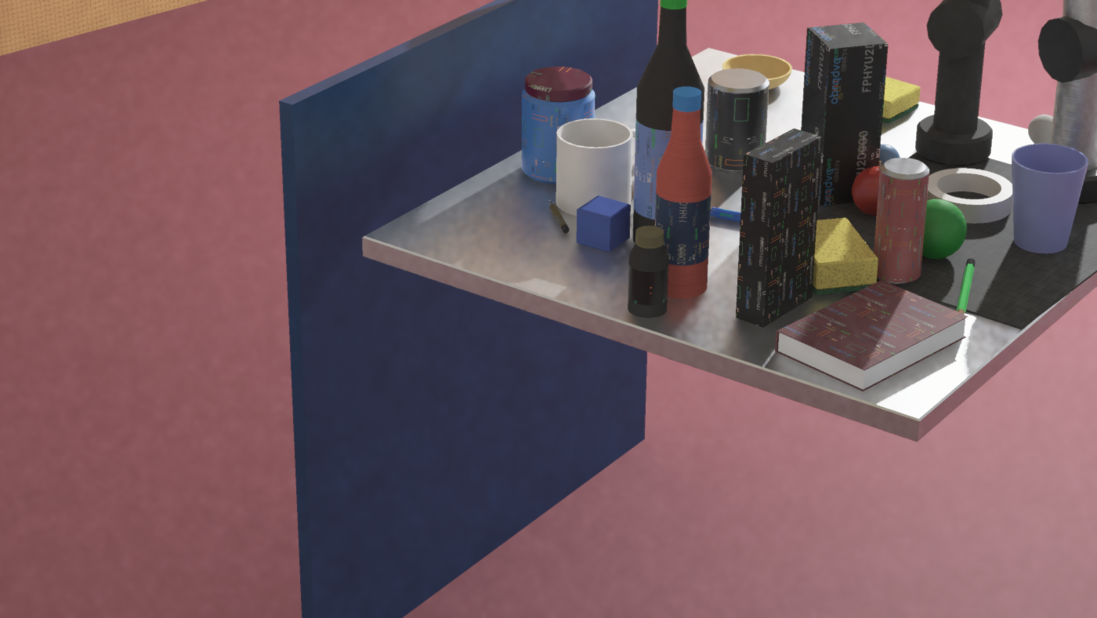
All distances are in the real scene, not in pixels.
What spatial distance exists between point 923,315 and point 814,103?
1.243ft

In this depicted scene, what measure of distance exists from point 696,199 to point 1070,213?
45.2cm

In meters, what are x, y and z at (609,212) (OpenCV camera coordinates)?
(0.069, -0.109, 2.790)

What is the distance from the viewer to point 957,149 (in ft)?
9.856

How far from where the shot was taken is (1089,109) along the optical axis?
9.471ft

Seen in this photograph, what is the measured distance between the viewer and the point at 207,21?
5299 mm

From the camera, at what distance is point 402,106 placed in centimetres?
298.2

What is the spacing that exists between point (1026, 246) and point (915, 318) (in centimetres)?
26.5

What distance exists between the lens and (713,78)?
2.981 m

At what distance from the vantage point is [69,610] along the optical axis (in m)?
3.309

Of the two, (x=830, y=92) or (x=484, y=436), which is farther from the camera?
(x=484, y=436)

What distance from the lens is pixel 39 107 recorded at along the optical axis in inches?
191.48

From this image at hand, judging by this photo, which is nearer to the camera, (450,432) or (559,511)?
(450,432)

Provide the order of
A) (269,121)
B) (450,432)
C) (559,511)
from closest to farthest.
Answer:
(450,432) → (559,511) → (269,121)

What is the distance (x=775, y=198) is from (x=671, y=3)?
0.871ft

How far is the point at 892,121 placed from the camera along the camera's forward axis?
10.325 feet

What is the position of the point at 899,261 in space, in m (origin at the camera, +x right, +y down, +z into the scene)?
(0.386, -0.052, 2.709)
